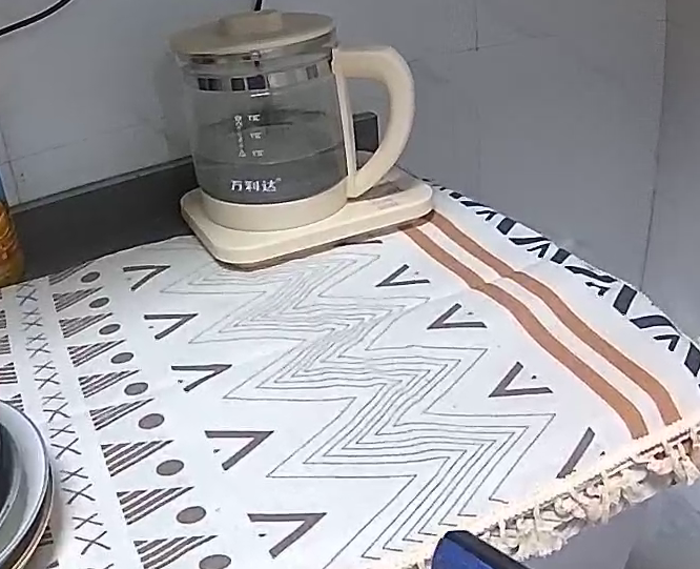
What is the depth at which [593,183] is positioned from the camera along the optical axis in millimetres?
1225

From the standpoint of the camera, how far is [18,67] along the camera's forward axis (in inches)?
28.34

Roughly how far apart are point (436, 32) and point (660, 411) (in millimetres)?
594

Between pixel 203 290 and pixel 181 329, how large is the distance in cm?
6.2

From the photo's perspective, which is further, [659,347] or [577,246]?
[577,246]

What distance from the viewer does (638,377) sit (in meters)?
0.56

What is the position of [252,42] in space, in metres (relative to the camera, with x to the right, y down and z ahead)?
(-0.078, -0.209, 0.651)

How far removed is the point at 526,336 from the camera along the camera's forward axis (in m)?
0.61

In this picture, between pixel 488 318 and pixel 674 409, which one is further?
pixel 488 318

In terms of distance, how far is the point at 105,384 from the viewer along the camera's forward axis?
0.58 metres

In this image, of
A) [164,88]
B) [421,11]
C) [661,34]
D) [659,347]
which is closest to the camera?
[659,347]

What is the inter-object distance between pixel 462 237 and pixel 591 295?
15.2 centimetres

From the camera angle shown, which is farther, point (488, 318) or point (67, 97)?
point (67, 97)

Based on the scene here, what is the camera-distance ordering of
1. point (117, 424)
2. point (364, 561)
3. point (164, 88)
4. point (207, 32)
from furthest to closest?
point (164, 88), point (207, 32), point (117, 424), point (364, 561)

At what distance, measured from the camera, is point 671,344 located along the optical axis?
586 millimetres

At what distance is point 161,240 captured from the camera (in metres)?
0.78

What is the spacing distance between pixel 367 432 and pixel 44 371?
270mm

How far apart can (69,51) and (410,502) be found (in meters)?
0.56

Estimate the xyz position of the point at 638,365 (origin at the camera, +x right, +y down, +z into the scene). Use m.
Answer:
(0.225, 0.057, 0.572)

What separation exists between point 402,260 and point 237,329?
6.95 inches

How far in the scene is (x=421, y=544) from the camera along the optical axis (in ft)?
1.47

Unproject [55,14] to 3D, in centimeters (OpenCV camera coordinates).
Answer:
(-28.6, -28.0, 71.8)

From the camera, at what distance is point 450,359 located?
590 millimetres
